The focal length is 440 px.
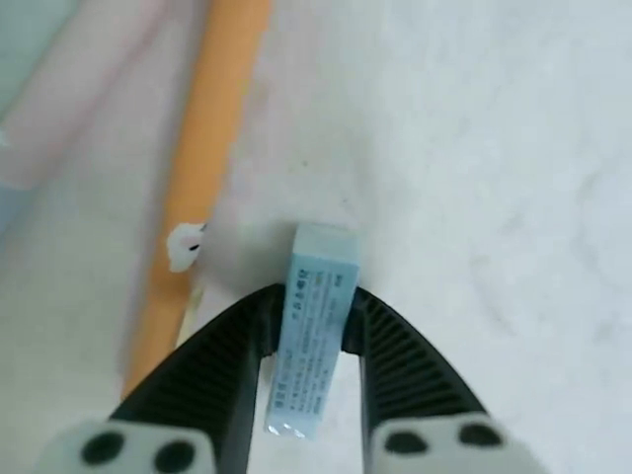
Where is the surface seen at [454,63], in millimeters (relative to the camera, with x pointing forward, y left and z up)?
(115, -33, 45)

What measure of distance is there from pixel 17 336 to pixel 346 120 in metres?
0.131

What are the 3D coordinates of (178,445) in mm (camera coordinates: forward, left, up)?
(73, 24, -34)

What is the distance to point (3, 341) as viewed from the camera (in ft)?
0.494

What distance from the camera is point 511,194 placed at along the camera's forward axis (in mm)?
128

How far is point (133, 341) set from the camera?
152 mm

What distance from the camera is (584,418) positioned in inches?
6.40

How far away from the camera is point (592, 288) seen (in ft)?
0.460

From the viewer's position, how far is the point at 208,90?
110 mm

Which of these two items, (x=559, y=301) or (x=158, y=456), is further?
(x=559, y=301)

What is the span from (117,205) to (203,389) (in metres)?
0.068

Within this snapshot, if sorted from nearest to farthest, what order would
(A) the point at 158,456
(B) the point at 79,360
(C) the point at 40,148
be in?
(A) the point at 158,456
(C) the point at 40,148
(B) the point at 79,360

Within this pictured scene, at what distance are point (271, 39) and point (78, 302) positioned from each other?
0.102 metres

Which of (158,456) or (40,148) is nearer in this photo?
(158,456)

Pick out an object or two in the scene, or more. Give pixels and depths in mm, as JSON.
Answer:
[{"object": "eraser", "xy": [309, 330], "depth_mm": 125}]

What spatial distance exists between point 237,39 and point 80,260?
8.4 centimetres

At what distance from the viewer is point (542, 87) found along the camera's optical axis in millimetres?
116

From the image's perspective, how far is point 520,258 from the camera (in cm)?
13.7
